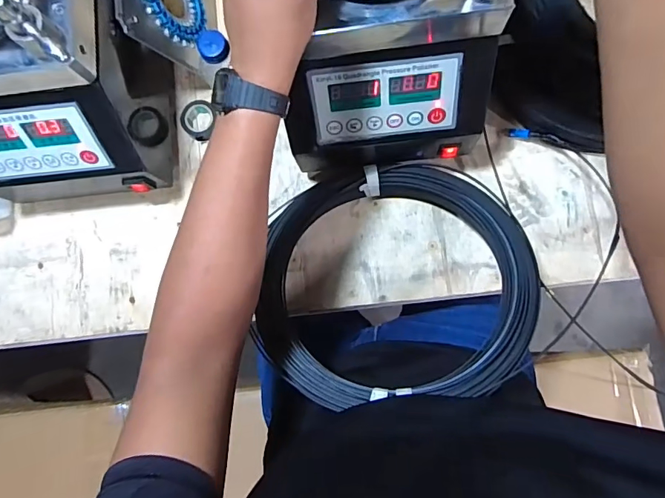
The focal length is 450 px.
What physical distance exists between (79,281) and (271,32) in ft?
1.582

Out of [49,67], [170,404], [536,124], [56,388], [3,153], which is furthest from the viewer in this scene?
[56,388]

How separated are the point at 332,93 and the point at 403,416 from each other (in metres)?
0.321

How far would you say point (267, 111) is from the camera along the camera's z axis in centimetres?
35.6

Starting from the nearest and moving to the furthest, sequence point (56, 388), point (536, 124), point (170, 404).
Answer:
point (170, 404) < point (536, 124) < point (56, 388)

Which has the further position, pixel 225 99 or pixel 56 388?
pixel 56 388

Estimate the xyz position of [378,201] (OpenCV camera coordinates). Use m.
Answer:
(0.062, -0.065, 0.615)

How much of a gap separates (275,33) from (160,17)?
0.300 m

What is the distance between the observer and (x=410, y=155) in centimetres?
59.1

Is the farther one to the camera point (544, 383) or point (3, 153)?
point (544, 383)

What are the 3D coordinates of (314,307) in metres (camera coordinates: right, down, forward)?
(-0.025, 0.080, 0.609)

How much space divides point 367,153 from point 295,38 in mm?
250

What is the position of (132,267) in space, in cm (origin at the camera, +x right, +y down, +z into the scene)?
(-28.0, 2.5, 63.1)

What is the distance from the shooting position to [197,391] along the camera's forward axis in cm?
33.7

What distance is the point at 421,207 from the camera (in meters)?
0.610

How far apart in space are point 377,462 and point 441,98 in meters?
0.355

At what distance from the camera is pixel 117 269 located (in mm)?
630

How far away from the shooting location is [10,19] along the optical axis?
0.365 m

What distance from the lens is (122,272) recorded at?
63.0 cm

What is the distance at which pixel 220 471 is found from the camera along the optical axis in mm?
330

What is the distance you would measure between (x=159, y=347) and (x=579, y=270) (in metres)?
0.515

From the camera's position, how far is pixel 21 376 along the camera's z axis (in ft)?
4.746

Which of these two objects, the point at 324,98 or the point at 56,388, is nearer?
the point at 324,98
